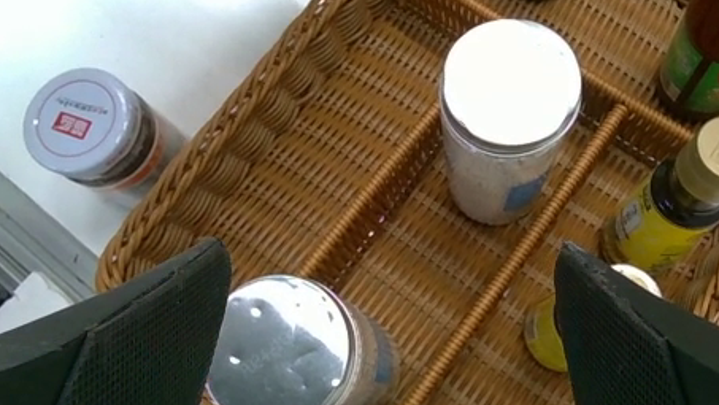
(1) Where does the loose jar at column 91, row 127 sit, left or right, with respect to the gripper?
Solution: left
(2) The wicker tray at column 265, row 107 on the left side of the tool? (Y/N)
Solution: Y
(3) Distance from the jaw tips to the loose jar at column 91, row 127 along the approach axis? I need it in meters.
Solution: 0.152
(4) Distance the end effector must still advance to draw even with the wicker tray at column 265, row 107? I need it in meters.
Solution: 0.197
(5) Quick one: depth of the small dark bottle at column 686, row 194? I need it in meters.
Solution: 0.266
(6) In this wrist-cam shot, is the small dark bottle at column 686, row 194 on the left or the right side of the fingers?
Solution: right
